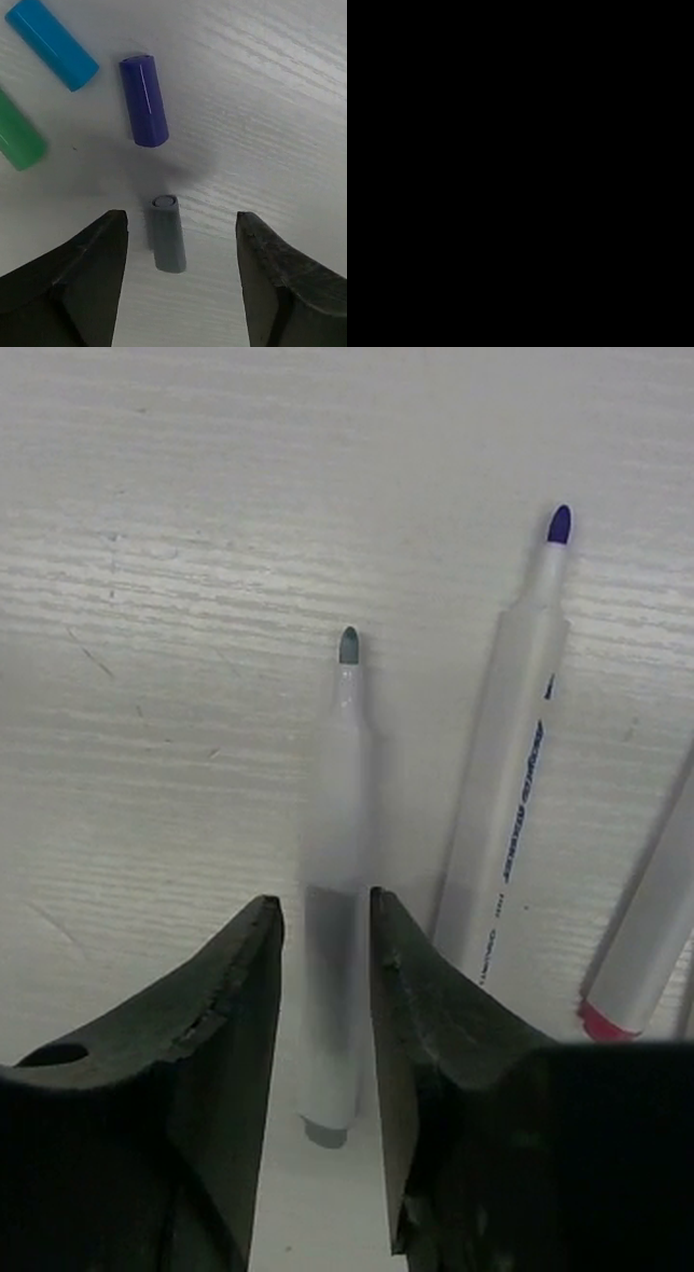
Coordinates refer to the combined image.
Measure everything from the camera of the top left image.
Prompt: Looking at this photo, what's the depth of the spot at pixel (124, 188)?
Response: 0.162 metres.

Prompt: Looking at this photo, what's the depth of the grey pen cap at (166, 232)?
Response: 0.168 metres.

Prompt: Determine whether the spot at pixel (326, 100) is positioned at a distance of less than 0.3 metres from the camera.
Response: Yes.

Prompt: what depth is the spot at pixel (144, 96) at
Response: 0.144 metres.

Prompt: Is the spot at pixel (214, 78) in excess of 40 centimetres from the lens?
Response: No.

